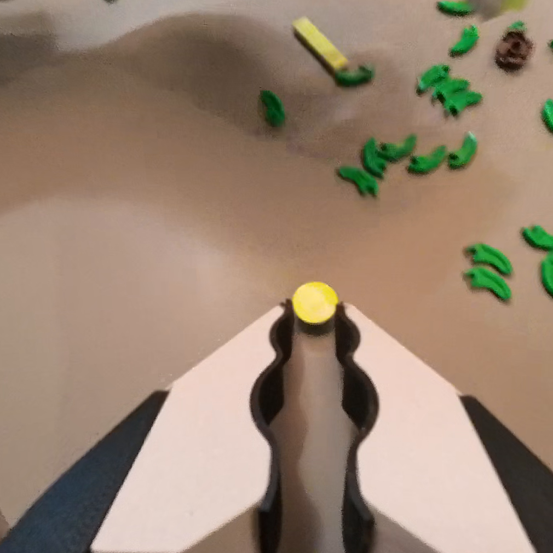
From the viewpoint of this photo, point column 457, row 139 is 19.2 centimetres away.
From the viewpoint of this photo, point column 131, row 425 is 8.5 centimetres away.
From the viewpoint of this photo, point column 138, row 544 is 6.1 centimetres away.
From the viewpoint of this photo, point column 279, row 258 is 17.2 centimetres away.
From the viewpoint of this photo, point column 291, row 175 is 18.9 centimetres away.
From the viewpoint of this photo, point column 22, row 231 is 18.4 centimetres away.
